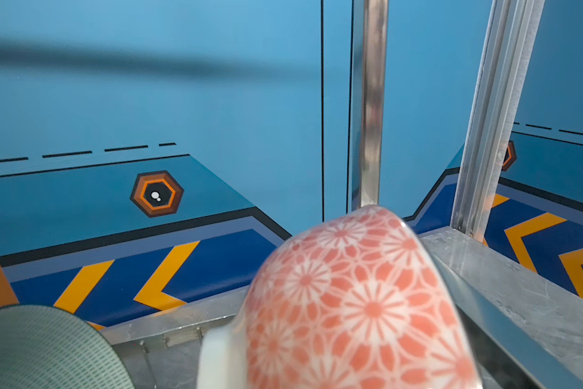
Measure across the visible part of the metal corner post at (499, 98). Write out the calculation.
Real size ≈ 6.1 cm
Edges: (475, 92), (518, 103)
Size in the image = √((518 - 475)² + (103 - 92)²) = 44 px
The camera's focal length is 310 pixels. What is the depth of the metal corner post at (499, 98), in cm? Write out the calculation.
Distance = focal length × real size / size in the image = 310 × 6.1 / 44 = 43.0 cm
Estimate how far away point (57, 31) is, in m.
0.238
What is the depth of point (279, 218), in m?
0.390
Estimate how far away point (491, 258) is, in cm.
42.1
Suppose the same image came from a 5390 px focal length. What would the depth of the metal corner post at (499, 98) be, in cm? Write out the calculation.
Distance = focal length × real size / size in the image = 5390 × 6.1 / 44 = 747.2 cm
